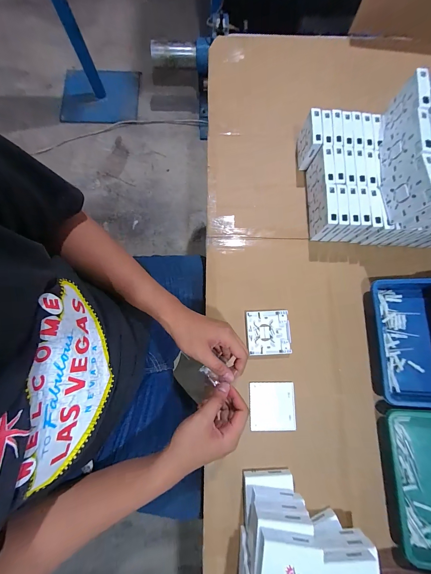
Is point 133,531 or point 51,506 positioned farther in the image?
point 133,531

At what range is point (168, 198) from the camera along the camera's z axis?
1355 millimetres

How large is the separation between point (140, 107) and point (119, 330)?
1.632 m

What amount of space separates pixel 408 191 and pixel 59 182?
55.5 centimetres

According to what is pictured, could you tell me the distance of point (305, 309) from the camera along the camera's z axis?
602mm

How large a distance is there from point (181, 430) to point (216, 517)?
0.235m

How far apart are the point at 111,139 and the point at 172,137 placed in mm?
363

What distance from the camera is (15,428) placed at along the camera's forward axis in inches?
8.95

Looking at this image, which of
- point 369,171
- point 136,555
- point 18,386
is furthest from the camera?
point 136,555

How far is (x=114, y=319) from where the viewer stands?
1.267 feet

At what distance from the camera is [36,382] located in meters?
0.250

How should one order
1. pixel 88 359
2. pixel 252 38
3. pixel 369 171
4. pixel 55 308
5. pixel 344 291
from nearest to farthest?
pixel 55 308 → pixel 88 359 → pixel 369 171 → pixel 344 291 → pixel 252 38

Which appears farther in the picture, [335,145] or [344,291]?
[344,291]

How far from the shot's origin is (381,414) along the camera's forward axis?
475 mm

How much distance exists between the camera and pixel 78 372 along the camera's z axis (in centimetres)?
29.2

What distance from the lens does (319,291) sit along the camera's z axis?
1.913 ft

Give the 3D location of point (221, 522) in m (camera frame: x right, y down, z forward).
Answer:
(0.011, 0.420, 0.435)

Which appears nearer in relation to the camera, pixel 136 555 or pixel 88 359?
pixel 88 359

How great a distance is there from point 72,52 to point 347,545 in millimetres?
2422

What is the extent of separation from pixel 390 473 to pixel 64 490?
544 millimetres

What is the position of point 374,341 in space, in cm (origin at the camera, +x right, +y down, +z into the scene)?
(33.1, 11.3, 50.9)

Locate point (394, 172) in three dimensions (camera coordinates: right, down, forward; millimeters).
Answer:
(333, -214, 456)

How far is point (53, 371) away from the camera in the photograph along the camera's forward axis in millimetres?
268
